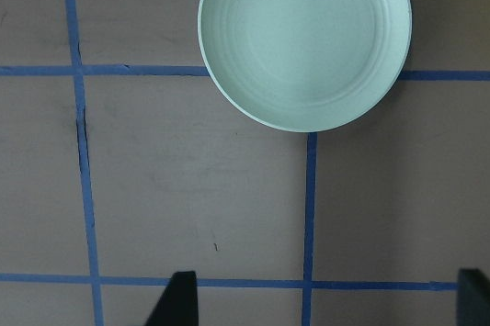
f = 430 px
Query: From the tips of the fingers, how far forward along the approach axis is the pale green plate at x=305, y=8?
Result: 27.0 cm
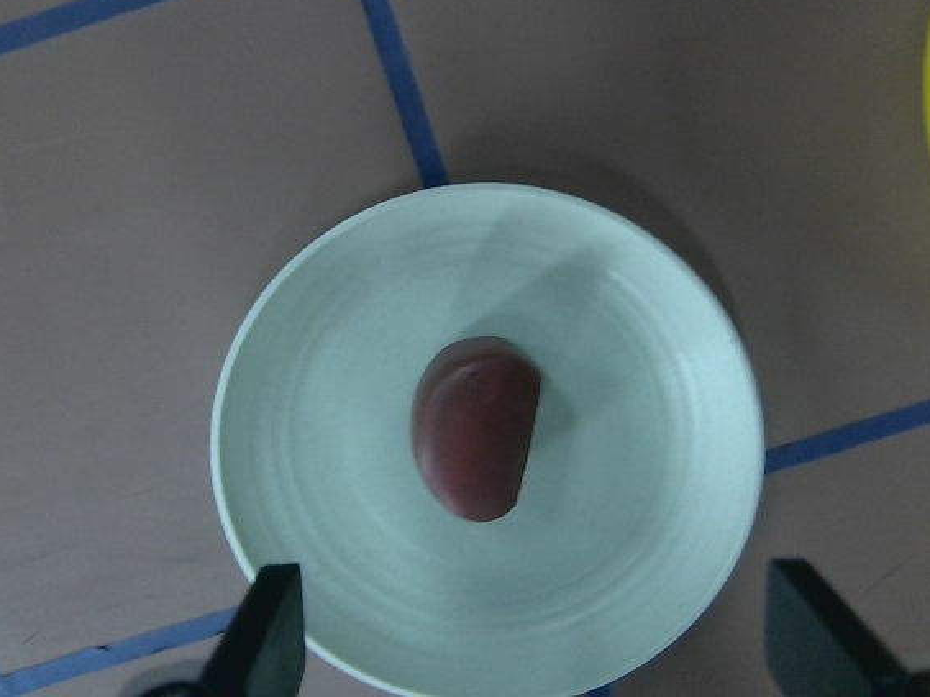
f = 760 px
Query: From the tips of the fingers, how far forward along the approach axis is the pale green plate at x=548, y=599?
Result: 13.9 cm
